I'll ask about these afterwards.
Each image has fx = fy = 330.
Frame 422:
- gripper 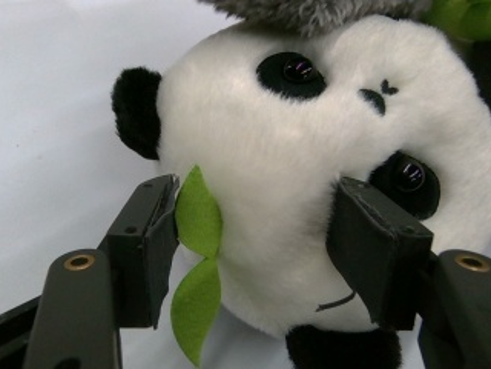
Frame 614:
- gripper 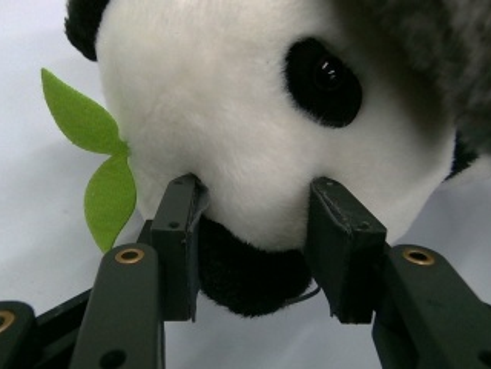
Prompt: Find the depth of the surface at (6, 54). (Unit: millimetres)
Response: 182 mm

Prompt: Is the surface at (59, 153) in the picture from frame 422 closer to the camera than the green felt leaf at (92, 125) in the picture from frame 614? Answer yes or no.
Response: no

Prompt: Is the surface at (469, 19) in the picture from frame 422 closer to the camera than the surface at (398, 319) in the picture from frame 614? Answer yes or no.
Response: no

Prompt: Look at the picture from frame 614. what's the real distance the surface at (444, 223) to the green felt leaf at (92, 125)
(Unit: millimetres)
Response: 202 mm

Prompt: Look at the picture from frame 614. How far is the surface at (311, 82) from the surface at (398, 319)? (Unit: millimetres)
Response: 59 mm

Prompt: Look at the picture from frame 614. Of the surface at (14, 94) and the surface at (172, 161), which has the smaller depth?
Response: the surface at (172, 161)

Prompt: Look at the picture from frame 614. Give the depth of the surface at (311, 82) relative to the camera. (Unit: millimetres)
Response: 88 mm

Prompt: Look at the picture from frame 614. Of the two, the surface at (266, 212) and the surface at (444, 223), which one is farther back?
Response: the surface at (444, 223)

